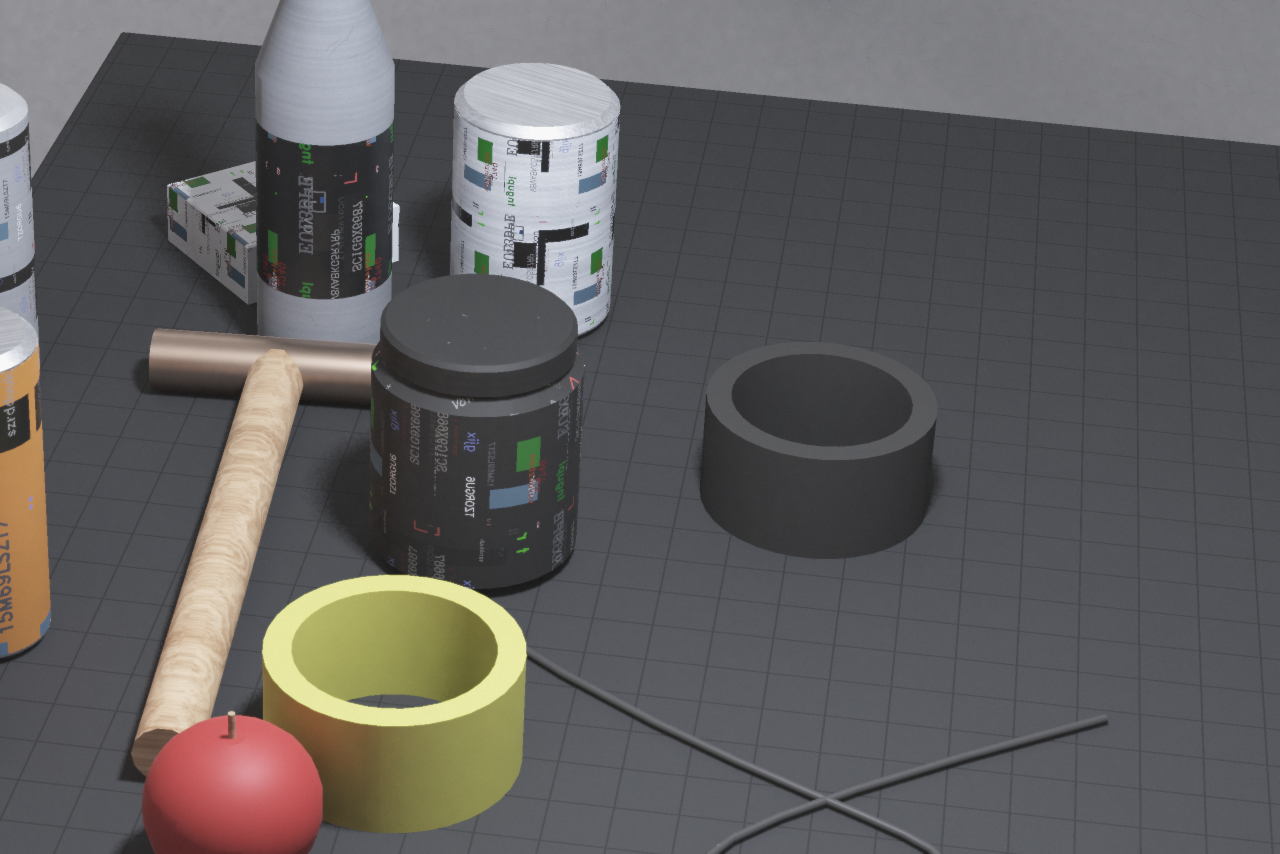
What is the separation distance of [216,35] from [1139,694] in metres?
2.585

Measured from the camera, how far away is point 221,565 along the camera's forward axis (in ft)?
4.384

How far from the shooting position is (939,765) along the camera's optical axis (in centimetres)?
128.5

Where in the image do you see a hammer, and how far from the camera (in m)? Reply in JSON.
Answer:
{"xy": [233, 497], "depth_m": 1.379}

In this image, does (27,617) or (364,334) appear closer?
(27,617)

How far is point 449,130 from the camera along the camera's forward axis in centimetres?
173.1

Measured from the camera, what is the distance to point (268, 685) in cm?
124.1

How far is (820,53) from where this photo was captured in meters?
3.815

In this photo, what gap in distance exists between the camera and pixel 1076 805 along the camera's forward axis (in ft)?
4.176

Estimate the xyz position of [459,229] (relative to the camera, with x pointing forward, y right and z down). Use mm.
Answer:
(1535, -81, -89)

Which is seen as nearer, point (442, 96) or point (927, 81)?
point (442, 96)

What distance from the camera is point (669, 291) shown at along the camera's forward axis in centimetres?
159.8

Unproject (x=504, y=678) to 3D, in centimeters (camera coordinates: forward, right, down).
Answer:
(124.1, -4.9, 9.2)

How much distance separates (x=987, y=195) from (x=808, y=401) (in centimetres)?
27.2

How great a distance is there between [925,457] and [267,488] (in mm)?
272

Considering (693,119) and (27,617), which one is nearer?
(27,617)

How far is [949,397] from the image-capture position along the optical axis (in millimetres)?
1527

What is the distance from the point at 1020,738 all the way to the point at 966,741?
21 millimetres
